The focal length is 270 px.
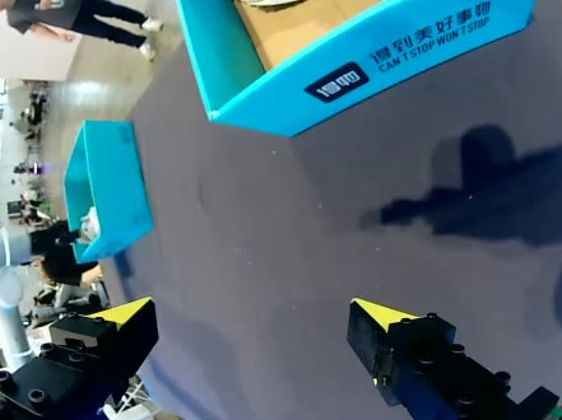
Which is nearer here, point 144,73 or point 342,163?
point 342,163

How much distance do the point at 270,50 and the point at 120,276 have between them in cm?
82.4

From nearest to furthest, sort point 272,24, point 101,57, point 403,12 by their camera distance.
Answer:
point 403,12 < point 272,24 < point 101,57

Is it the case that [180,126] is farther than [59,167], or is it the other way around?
[59,167]

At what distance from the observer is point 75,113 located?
344.9 centimetres

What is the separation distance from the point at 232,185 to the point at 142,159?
323 millimetres

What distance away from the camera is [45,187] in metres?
5.21

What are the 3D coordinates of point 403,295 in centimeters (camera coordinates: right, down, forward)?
(14.9, 10.3, 28.8)

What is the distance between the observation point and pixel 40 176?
17.016 ft

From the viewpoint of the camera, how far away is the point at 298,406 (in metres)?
0.39

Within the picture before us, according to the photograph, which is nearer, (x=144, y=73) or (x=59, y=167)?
(x=144, y=73)

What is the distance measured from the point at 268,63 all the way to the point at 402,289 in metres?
0.35

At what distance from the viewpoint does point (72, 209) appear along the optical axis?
0.71m

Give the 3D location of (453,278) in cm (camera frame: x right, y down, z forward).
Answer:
(19.7, 7.7, 25.3)

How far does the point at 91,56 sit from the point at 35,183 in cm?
460.5

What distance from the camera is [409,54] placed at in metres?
0.20

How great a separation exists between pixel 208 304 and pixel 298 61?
46.5 cm

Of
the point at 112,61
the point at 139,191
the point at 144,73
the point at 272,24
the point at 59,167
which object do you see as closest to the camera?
the point at 272,24

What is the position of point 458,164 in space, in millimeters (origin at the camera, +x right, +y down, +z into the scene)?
(192, -47, 240)

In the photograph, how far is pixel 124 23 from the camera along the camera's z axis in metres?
2.32

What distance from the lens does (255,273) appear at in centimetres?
41.6

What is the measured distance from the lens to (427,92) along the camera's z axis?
24.6 cm

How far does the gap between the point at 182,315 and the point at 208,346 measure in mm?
98
